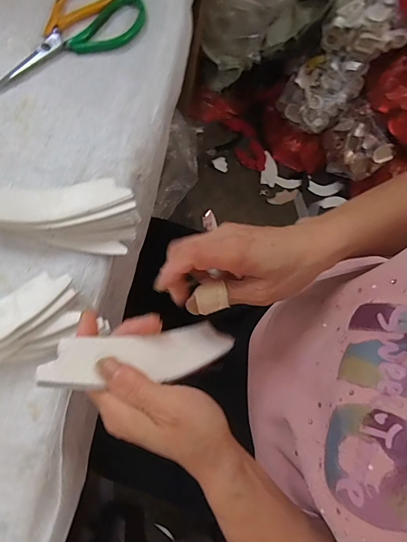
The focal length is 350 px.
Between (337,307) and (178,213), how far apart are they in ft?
2.834

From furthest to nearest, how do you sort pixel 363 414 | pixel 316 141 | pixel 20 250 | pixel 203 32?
pixel 316 141 > pixel 203 32 > pixel 20 250 > pixel 363 414

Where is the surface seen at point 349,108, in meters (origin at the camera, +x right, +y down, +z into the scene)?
(0.411, -0.470, 1.088)

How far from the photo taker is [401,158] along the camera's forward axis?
3.539 feet

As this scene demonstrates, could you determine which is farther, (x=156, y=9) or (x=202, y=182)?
(x=202, y=182)

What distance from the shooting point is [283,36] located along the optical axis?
98.9 cm

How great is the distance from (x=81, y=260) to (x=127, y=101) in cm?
18.6

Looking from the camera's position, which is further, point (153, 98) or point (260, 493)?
point (153, 98)

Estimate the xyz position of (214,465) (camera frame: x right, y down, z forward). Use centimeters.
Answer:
(0.5, 12.1, 21.8)

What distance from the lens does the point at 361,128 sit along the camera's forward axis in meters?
1.035

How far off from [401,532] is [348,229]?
0.192m

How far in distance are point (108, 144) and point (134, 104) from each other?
0.056m

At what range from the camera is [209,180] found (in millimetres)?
1159

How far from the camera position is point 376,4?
36.56 inches

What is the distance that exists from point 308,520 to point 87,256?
0.940ft

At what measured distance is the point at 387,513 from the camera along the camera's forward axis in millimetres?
195

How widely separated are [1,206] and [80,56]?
0.202 meters

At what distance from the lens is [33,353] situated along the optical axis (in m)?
0.302

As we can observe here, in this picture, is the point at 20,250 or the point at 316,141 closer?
the point at 20,250

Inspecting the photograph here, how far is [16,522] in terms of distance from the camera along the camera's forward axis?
10.93 inches

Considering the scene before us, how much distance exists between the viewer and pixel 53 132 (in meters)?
0.372

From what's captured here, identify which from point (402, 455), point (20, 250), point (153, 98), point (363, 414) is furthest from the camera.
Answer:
point (153, 98)

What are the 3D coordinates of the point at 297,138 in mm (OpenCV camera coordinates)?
(279, -406, 1135)
